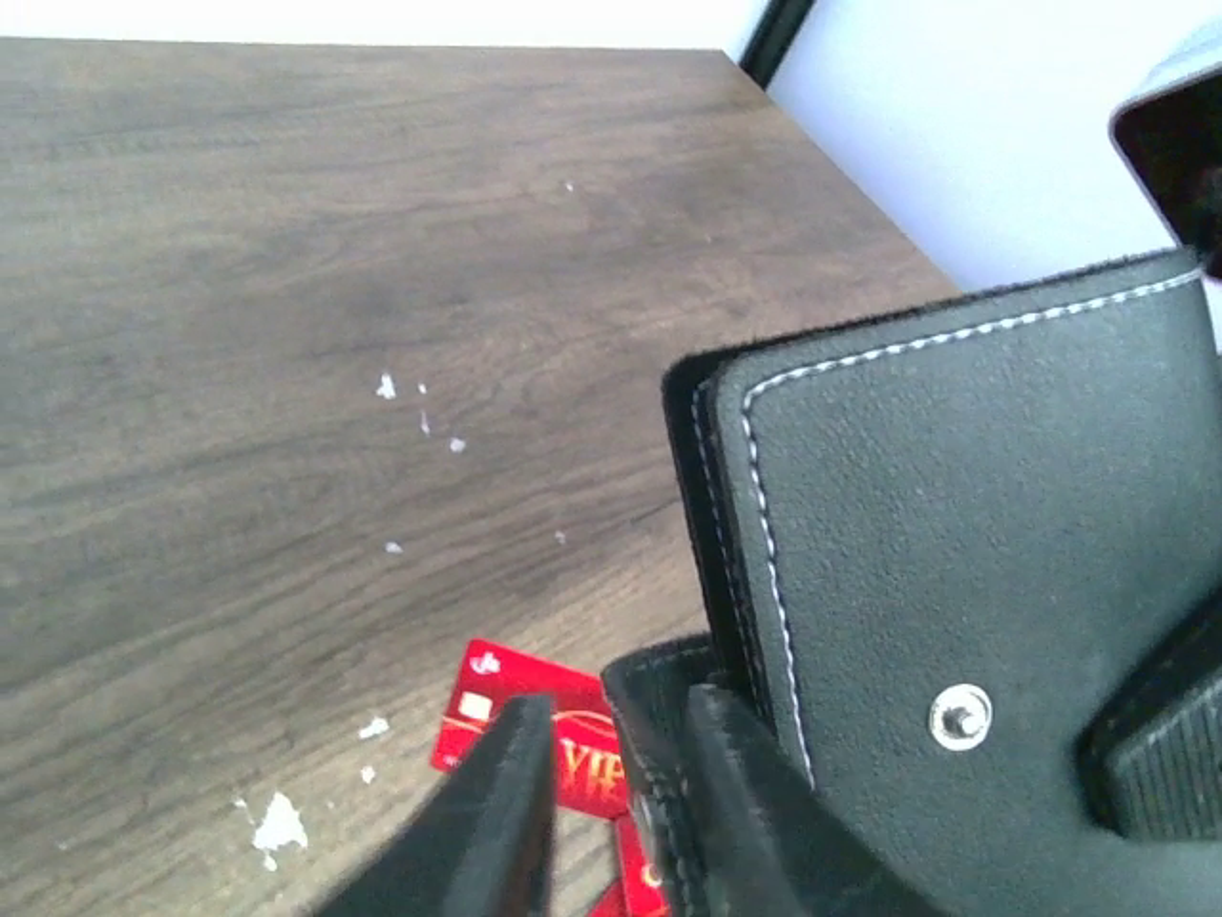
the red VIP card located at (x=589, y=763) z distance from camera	29.5 centimetres
